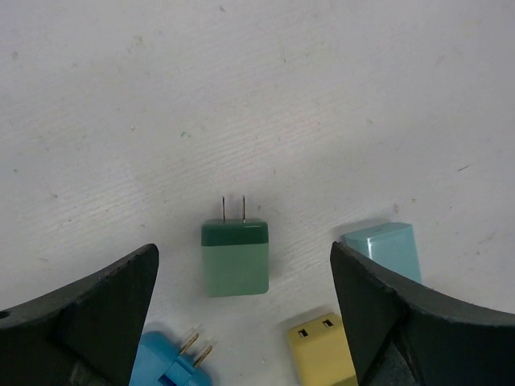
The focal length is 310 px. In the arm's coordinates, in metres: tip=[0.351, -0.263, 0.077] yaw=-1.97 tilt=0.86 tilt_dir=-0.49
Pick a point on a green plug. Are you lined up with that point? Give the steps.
Green plug: pixel (235, 244)
Spot straight below the gripper: (240, 237)
Offset right in the image ~ -0.003 m
Offset up in the image ~ -0.004 m
Image right, in the arm's axes = (cos(yaw), sin(yaw)) = (cos(-1.97), sin(-1.97)) = (-0.389, -0.921)
Image up, in the arm's axes = (-sin(yaw), cos(yaw)) = (0.921, -0.389)
Move = offset right * image right + offset up * image up = -0.003 * (-0.389, -0.921) + (-0.004) * (0.921, -0.389) = (-0.003, 0.004) m
Goal = tip + move = (0.351, -0.263) + (-0.003, 0.004) = (0.348, -0.259) m
Length of the move = sqrt((-0.003)**2 + 0.004**2) = 0.005 m
Lined up (within 0.02 m)? 0.005 < 0.02, so yes
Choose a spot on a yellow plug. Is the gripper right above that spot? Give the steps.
Yellow plug: pixel (319, 345)
Spot straight below the gripper: (240, 237)
Offset right in the image ~ 0.050 m
Offset up in the image ~ -0.069 m
Image right, in the arm's axes = (cos(yaw), sin(yaw)) = (cos(-1.97), sin(-1.97)) = (-0.389, -0.921)
Image up, in the arm's axes = (-sin(yaw), cos(yaw)) = (0.921, -0.389)
Move = offset right * image right + offset up * image up = 0.050 * (-0.389, -0.921) + (-0.069) * (0.921, -0.389) = (-0.083, -0.019) m
Goal = tip + move = (0.351, -0.263) + (-0.083, -0.019) = (0.268, -0.282) m
Length of the move = sqrt((-0.083)**2 + (-0.019)**2) = 0.085 m
Lined up (within 0.02 m)? 0.085 >= 0.02, so no
